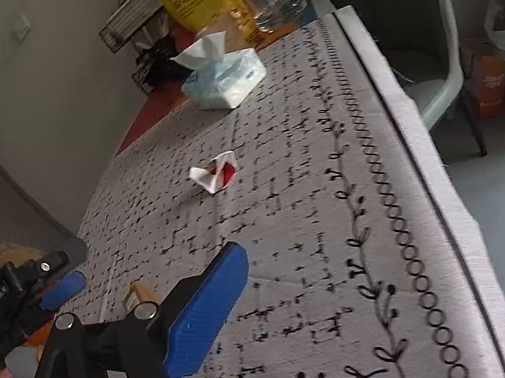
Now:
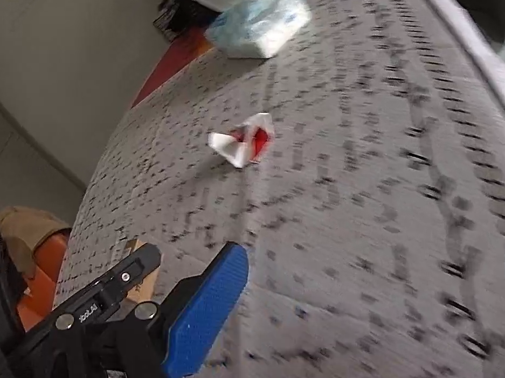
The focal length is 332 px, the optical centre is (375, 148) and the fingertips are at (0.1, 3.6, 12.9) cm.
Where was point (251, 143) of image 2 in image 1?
[220, 174]
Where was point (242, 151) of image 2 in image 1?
[214, 181]
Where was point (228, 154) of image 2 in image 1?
[204, 183]
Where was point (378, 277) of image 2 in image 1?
[306, 254]
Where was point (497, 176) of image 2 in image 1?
[386, 179]
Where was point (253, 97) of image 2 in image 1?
[222, 140]
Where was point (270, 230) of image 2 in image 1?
[236, 233]
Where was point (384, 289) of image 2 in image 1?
[309, 261]
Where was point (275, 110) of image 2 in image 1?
[239, 149]
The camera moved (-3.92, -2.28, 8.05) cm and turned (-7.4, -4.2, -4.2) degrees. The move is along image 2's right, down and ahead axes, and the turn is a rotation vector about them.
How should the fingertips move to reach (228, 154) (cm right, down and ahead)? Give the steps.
In image 1: (204, 183)
Lens distortion: too large to triangulate
Estimated depth ≈ 25.9 cm
Right of the camera ≈ -12.3 cm
Down from the camera ≈ 0.5 cm
Offset = (right, down, depth) − fingertips = (-12.3, 0.5, 25.9) − (0.1, 3.6, 12.9) = (-12.4, -3.1, 13.0) cm
If I closed now, would that point be between the fingertips? no
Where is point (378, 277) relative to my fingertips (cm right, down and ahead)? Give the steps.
In image 1: (306, 254)
Lens distortion: small
Corrected for the turn = (306, 254) rotated by (7.4, 4.2, 4.2) degrees = (327, 203)
Disparity in y = 203 − 277 = -74 px
Pixels from centre = 203 − 148 = 55 px
Depth = (focal length × move down − pixels from centre × move ahead) ÷ disparity = (332 × (-2.28) − 55 × 8.05) ÷ (-74) = (-756.96 − 442.75) ÷ (-74) = -1199.71 ÷ (-74) = 16.2 cm
Right of the camera ≈ 0.2 cm
Down from the camera ≈ 6.7 cm
Offset = (right, down, depth) − fingertips = (0.2, 6.7, 16.2) − (0.1, 3.6, 12.9) = (0.1, 3.1, 3.3) cm
If I closed now, would that point be between the fingertips? no
